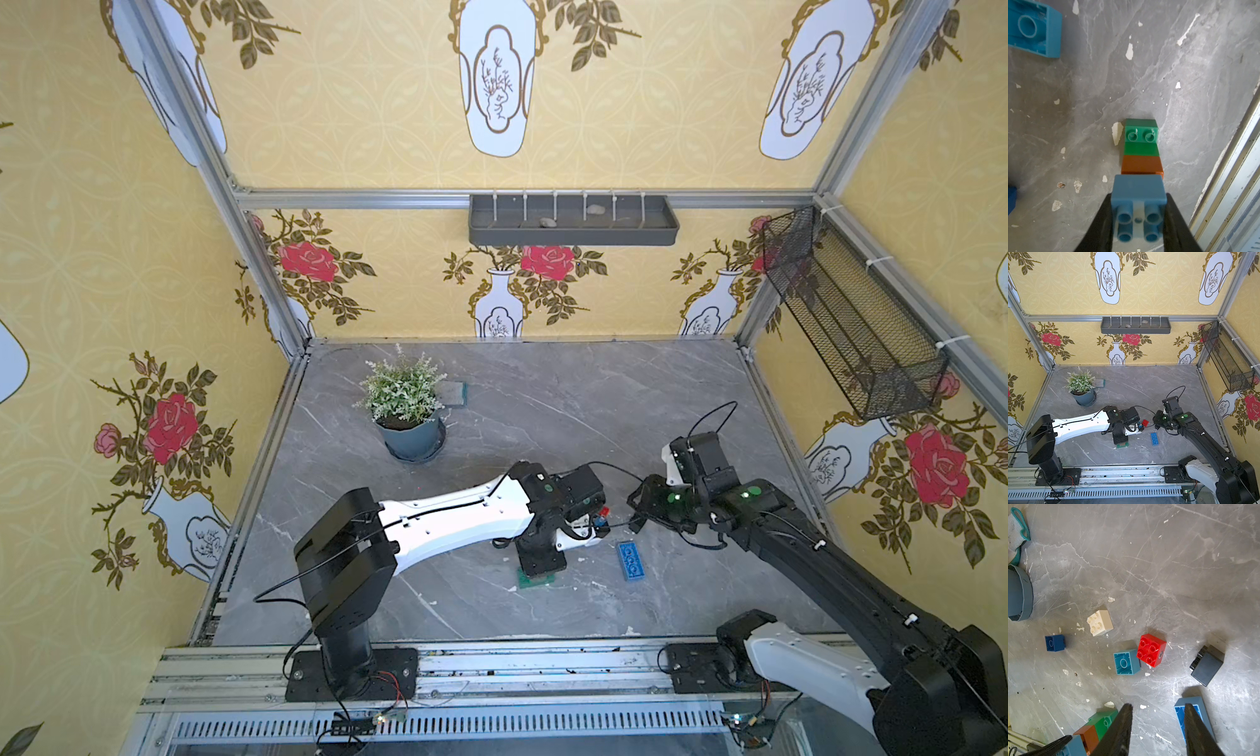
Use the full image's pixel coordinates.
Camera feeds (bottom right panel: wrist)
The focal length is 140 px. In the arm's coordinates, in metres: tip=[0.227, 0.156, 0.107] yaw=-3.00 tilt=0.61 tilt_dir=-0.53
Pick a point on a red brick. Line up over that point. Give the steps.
Red brick: pixel (1151, 650)
Spot straight below the gripper: (1193, 664)
Offset right in the picture ≈ -0.049 m
Offset up in the picture ≈ 0.016 m
Picture right, in the arm's axes = (cos(yaw), sin(yaw)) = (cos(-3.00), sin(-3.00)) = (-0.990, -0.141)
Picture up, in the arm's axes = (-sin(yaw), cos(yaw)) = (0.141, -0.990)
Move = offset right * picture right + offset up * picture up = -0.049 * (-0.990, -0.141) + 0.016 * (0.141, -0.990) = (0.051, -0.009) m
New position = tip + move = (0.227, 0.156) + (0.051, -0.009) = (0.278, 0.147) m
Distance to move = sqrt(0.051^2 + (-0.009)^2) = 0.052 m
Lined up before moving (within 0.02 m)? 0.052 >= 0.02, so no
